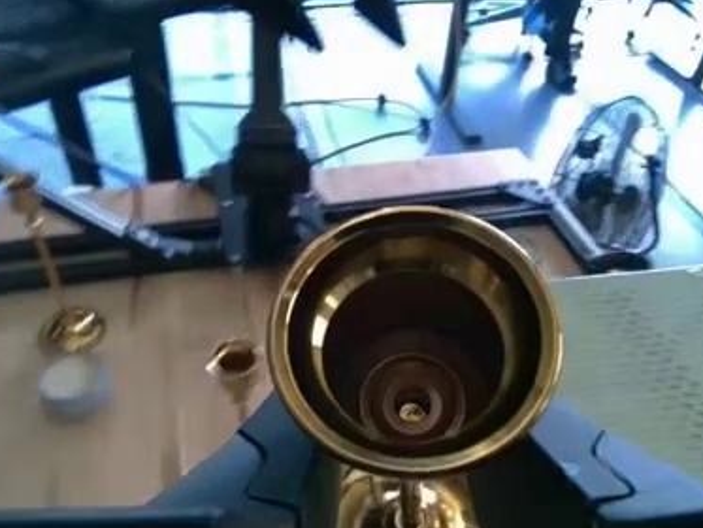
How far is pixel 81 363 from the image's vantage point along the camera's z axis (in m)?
0.58

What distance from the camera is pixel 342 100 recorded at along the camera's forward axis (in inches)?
112.16

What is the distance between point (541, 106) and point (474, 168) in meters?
2.19

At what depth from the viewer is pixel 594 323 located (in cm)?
48.5

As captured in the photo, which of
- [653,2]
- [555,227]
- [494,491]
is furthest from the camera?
[653,2]

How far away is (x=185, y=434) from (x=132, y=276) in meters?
0.23

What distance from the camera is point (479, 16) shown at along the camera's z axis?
3311 millimetres

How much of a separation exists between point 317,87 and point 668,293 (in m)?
2.61

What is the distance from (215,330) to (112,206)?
0.27 m

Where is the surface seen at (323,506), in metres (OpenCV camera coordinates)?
(-0.003, 0.029, 0.073)

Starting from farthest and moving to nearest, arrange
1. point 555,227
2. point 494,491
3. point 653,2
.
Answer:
point 653,2 → point 555,227 → point 494,491

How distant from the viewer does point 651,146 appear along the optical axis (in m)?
1.86

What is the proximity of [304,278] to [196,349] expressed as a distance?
58.8 cm

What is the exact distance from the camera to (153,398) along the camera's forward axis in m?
0.59

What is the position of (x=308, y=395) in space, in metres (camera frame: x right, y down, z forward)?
(-0.005, 0.016, 0.074)

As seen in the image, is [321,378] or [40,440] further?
[40,440]

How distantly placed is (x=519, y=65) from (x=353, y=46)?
34.96 inches

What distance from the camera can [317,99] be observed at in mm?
2854

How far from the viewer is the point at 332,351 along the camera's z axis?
0.09 meters

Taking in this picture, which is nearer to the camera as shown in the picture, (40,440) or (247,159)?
(40,440)

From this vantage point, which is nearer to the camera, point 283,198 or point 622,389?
point 622,389

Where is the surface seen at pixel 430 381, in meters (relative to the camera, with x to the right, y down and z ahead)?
(0.012, 0.018, 0.095)

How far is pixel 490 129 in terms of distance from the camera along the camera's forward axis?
271.5 centimetres
